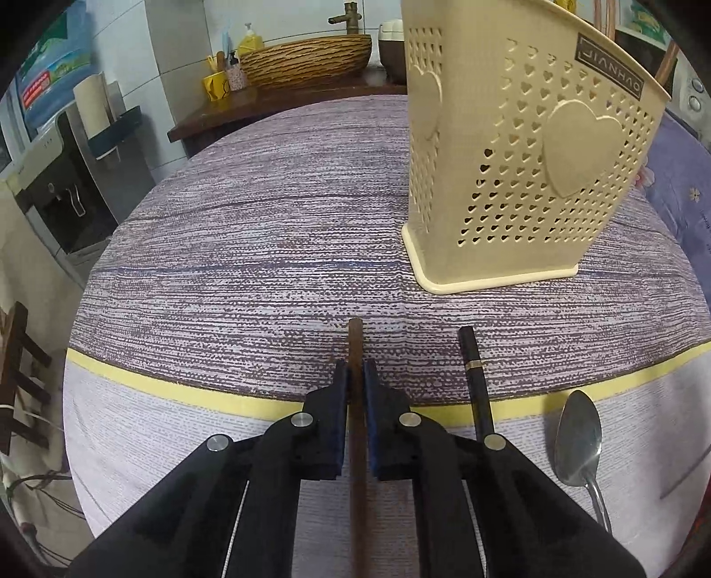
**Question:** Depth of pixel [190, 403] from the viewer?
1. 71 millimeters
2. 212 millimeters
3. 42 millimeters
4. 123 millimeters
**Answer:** 4

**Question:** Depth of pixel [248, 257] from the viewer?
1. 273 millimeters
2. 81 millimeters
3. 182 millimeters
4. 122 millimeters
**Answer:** 3

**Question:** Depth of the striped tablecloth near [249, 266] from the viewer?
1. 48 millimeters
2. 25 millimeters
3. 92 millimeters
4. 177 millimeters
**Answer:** 4

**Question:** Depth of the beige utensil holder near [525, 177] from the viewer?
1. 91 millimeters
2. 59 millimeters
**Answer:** 1

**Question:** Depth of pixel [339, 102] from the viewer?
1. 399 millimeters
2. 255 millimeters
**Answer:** 1

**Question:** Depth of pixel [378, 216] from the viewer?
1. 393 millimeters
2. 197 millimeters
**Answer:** 2

